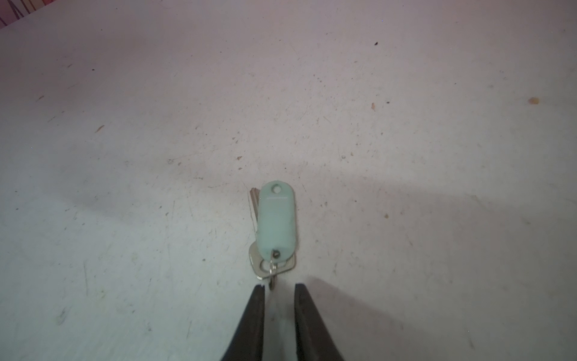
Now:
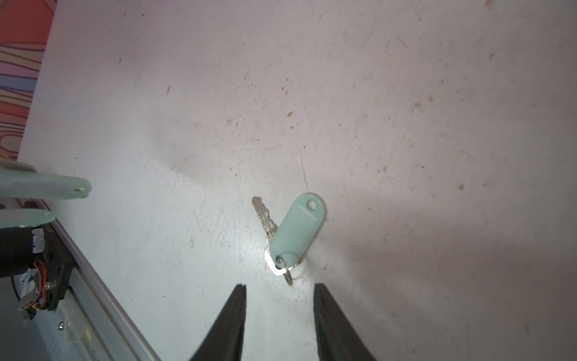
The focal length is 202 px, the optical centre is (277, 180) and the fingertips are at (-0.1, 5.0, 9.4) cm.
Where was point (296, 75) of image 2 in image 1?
[247, 130]
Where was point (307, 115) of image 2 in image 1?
[255, 160]
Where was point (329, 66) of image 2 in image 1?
[275, 127]
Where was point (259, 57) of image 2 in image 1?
[213, 114]
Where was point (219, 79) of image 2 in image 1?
[167, 126]
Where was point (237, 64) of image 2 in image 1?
[190, 117]
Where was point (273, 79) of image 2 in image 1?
[224, 131]
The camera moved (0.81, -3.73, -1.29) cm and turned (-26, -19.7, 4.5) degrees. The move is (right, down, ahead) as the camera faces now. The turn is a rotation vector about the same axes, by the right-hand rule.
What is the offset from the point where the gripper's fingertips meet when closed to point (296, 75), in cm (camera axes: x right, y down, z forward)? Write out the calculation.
Same point in image 1: (247, 130)
Lens distortion: small
With the camera's turn undone = (247, 130) rotated by (26, 19.7, -4.5) degrees = (311, 10)
Shift in y = 10 - 75 = -65 px
Pixels from centre = 10 - 180 = -170 px
Depth = (focal length * move down - pixels from centre * move ahead) / shift = (202 * (-3.73) - (-170) * (-1.29)) / (-65) = (-753.46 - 219.3) / (-65) = -972.76 / (-65) = 15.0 cm
Right of the camera: about 1.5 cm
Down from the camera: about -7.3 cm
From the fingertips = (right, down, depth) - fingertips = (1.5, -7.3, 15.0) - (-0.1, 5.0, 9.4) = (1.6, -12.3, 5.6) cm
Between the fingers? no
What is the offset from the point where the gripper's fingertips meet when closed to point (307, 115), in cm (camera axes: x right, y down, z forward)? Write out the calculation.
Same point in image 1: (255, 160)
Lens distortion: small
With the camera's turn undone = (255, 160) rotated by (26, 19.7, -4.5) degrees = (323, 52)
Shift in y = 52 - 115 = -63 px
Pixels from centre = 52 - 180 = -128 px
Depth = (focal length * move down - pixels from centre * move ahead) / shift = (202 * (-3.73) - (-128) * (-1.29)) / (-63) = (-753.46 - 165.12) / (-63) = -918.58 / (-63) = 14.6 cm
Right of the camera: about 2.2 cm
Down from the camera: about -4.4 cm
From the fingertips = (right, down, depth) - fingertips = (2.2, -4.4, 14.6) - (-0.1, 5.0, 9.4) = (2.3, -9.4, 5.2) cm
Between the fingers? no
